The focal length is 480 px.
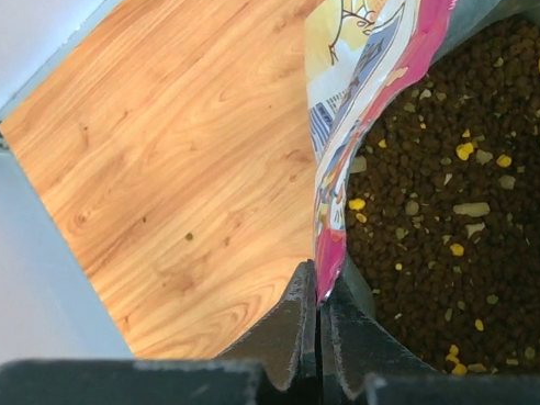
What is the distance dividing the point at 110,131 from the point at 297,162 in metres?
0.215

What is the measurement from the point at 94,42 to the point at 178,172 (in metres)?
0.168

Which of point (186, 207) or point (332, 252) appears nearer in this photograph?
point (332, 252)

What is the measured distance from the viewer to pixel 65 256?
1.927 feet

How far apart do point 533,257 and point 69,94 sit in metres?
0.491

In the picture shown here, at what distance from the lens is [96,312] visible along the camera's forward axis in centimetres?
57.4

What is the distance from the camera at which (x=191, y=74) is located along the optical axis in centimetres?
48.6

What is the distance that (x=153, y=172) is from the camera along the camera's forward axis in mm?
514

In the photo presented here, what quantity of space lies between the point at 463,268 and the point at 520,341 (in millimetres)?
68

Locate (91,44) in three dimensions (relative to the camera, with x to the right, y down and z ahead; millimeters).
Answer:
(-187, -167, 530)

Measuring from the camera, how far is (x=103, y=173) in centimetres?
53.9

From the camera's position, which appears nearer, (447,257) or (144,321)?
(447,257)

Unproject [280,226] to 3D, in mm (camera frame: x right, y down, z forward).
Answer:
(11, 24, 462)

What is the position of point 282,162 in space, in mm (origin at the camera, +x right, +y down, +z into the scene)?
(13, -37, 455)

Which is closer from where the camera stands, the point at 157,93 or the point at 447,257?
the point at 447,257

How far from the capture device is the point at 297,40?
0.440 m

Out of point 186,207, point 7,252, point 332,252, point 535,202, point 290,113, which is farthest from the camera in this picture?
point 7,252

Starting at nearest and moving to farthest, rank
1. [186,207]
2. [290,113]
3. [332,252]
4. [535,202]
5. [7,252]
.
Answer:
[332,252]
[535,202]
[290,113]
[186,207]
[7,252]

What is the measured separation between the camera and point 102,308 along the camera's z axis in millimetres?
570

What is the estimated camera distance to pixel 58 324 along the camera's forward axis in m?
0.550

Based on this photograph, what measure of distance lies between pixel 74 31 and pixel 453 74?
0.409 meters

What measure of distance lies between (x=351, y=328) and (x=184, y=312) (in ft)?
1.463

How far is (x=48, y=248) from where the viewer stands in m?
0.593
